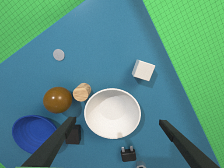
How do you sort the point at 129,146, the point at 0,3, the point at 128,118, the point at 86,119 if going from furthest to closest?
1. the point at 0,3
2. the point at 129,146
3. the point at 128,118
4. the point at 86,119

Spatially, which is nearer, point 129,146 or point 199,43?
point 129,146

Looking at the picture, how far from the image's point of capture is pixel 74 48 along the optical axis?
0.249m

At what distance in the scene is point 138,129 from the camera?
299 mm

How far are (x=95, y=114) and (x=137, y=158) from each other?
17.6cm

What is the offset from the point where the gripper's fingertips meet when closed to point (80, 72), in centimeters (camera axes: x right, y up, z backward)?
(-7.6, 6.7, -13.0)

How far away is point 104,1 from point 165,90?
0.220 meters

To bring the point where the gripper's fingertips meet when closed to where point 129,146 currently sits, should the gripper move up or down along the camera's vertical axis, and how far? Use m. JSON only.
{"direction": "down", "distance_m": 0.124}

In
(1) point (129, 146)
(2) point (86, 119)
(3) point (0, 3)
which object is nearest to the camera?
(2) point (86, 119)

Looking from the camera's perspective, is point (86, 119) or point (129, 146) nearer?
point (86, 119)

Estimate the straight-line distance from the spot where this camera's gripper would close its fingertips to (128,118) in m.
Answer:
0.154

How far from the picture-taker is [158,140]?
0.307 metres

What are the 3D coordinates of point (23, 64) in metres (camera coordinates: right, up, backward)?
(-0.197, 0.043, -0.263)

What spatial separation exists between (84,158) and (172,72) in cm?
31.9

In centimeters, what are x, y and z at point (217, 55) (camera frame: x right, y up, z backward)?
(77.8, 21.2, -87.8)

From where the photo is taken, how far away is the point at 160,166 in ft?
1.083

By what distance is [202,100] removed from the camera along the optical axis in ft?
3.212

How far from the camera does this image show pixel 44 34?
0.244m

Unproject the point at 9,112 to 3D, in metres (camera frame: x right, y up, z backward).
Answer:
(-0.258, -0.071, -0.298)

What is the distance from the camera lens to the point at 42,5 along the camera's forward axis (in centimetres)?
82.4

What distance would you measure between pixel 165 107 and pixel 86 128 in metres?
0.204

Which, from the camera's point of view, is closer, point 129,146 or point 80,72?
point 80,72

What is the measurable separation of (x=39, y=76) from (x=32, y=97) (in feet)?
0.189

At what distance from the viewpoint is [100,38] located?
0.795 feet

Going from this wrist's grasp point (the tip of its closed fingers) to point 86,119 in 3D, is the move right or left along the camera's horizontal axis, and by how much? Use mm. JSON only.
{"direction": "left", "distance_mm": 61}

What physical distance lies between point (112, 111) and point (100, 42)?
6.22 inches

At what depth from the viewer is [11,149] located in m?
0.330
